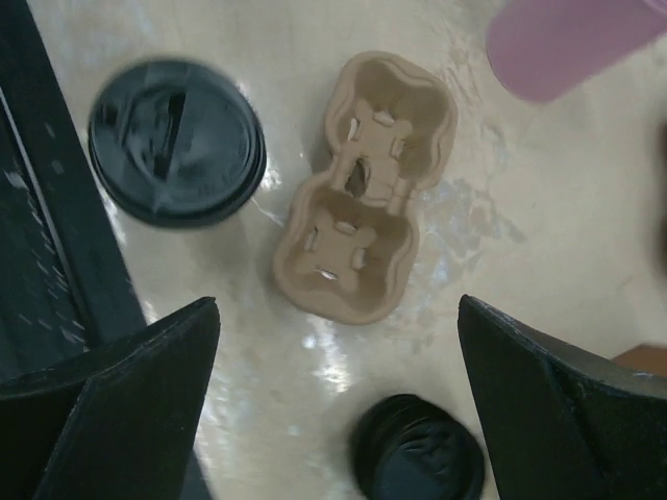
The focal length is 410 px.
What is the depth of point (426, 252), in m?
0.37
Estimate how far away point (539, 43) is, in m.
0.35
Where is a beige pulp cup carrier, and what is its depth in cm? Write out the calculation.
Location: (346, 252)
Endpoints: (324, 316), (411, 64)
Size in pixels = √((411 - 324)² + (316 - 64)²) = 267 px
Actual size ≈ 21.3 cm
Depth = focal length · actual size / size in pixels = 410 · 21.3 / 267 = 32.7 cm
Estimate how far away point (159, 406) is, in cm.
10.0
